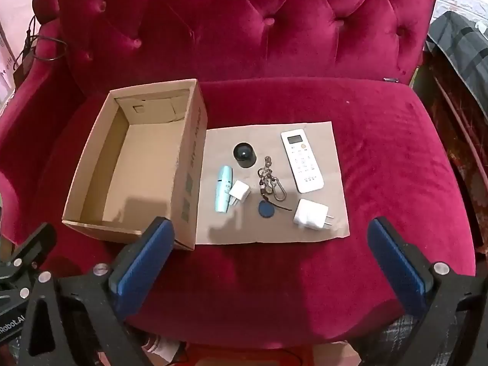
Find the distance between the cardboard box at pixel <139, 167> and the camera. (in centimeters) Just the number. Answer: 43.7
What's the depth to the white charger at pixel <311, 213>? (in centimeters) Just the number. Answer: 37.1
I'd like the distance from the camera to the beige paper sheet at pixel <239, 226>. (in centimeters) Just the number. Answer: 37.9
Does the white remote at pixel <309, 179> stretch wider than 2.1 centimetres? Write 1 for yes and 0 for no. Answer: 1
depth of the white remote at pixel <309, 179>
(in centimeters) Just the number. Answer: 40.3
